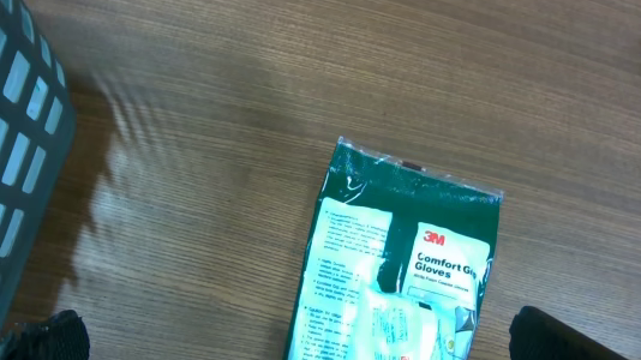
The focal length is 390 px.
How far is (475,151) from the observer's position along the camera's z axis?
1.067 feet

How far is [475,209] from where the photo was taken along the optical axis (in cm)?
29.9

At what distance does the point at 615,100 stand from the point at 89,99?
0.446m

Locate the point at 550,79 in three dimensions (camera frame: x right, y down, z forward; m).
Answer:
(0.205, -0.090, 0.357)

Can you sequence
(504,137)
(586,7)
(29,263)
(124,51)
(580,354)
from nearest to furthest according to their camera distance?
(580,354), (29,263), (124,51), (504,137), (586,7)

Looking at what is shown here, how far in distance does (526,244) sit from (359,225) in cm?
14.2

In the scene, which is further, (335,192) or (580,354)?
(335,192)

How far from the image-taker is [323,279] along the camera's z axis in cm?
26.5

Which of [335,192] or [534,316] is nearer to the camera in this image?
[534,316]

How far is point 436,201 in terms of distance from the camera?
0.293 meters

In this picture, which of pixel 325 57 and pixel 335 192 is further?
pixel 325 57

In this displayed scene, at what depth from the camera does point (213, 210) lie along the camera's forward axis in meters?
0.276

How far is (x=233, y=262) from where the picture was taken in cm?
27.0

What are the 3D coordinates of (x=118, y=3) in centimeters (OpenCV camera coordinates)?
(-15.9, -13.8, 30.2)

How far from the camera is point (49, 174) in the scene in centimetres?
23.9

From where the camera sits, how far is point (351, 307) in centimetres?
26.1

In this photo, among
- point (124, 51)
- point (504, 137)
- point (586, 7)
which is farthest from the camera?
point (586, 7)

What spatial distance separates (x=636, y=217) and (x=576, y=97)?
115 millimetres

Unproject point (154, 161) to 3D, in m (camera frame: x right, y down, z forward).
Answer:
(-0.120, -0.013, 0.277)

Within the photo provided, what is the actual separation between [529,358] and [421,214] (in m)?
0.200

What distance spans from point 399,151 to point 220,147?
0.139m

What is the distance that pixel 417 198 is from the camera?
291 millimetres

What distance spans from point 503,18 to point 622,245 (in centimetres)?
22.2
